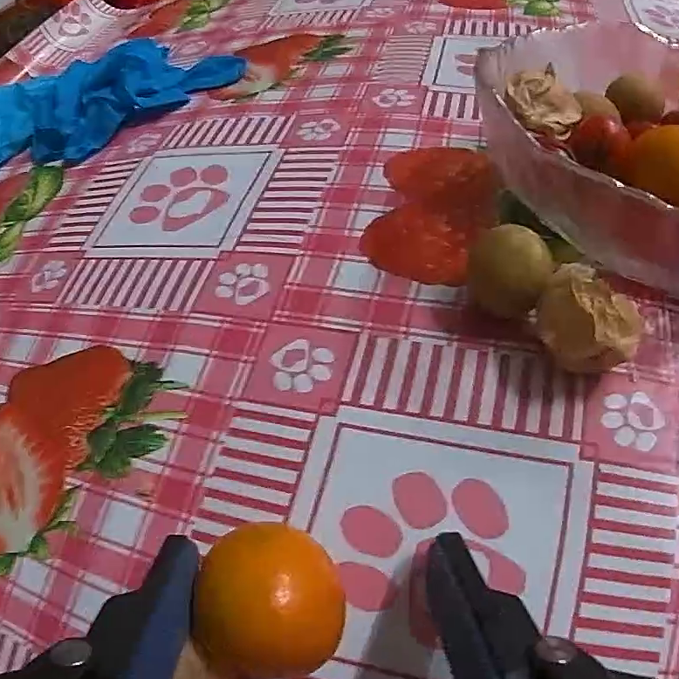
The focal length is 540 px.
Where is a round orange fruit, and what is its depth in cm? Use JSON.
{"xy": [268, 595], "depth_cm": 10.1}
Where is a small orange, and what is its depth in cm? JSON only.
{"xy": [670, 161], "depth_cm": 12.4}
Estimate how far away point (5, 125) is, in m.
0.290
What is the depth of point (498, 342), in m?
0.150
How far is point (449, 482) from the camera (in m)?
0.135
